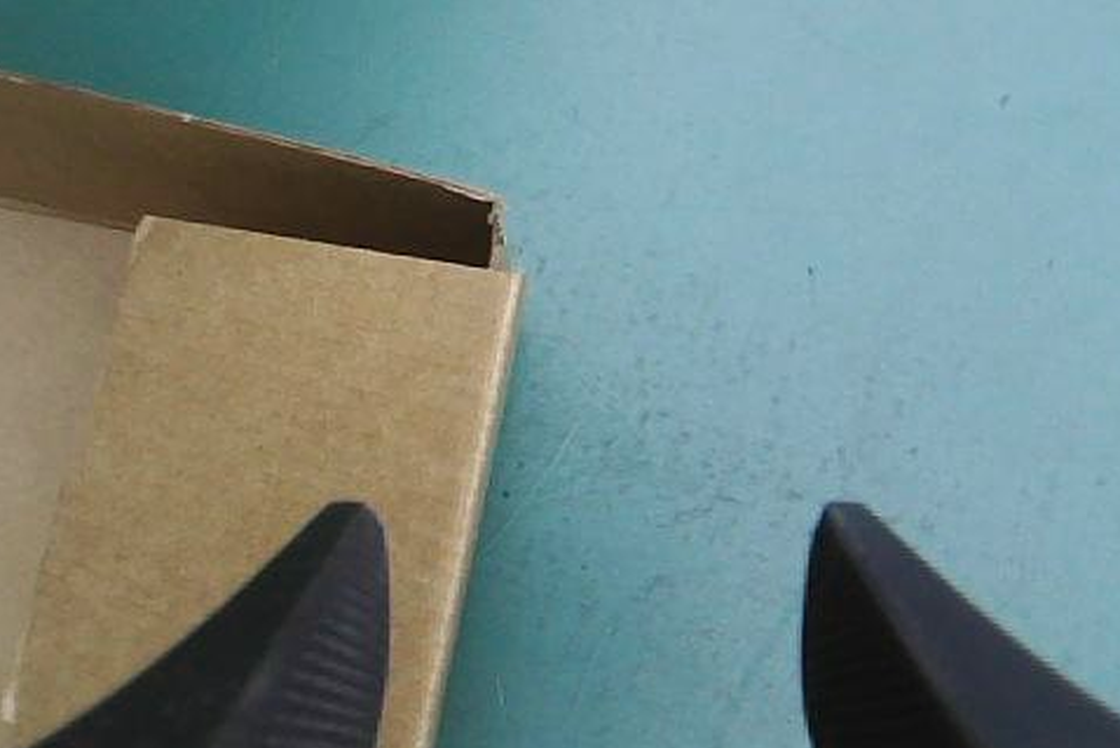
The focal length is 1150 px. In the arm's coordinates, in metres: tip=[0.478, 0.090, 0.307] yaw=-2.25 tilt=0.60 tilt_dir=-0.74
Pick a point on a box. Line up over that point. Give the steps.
Box: at (249, 324)
Spot straight below the gripper: (545, 571)
Gap right in the picture: about -0.064 m
Gap up in the picture: about 0.047 m
Picture right, in the arm's axes = (cos(yaw), sin(yaw)) = (cos(-2.25), sin(-2.25)) = (-0.628, -0.778)
Picture up, in the arm's axes = (-sin(yaw), cos(yaw)) = (0.778, -0.628)
Move = gap right * picture right + gap up * picture up = -0.064 * (-0.628, -0.778) + 0.047 * (0.778, -0.628) = (0.077, 0.020) m
Target = tip + move = (0.478, 0.090) + (0.077, 0.020) = (0.555, 0.110) m
Length of the move = sqrt(0.077^2 + 0.020^2) = 0.080 m
Lined up before the move (within 0.02 m)? 0.080 >= 0.02, so no
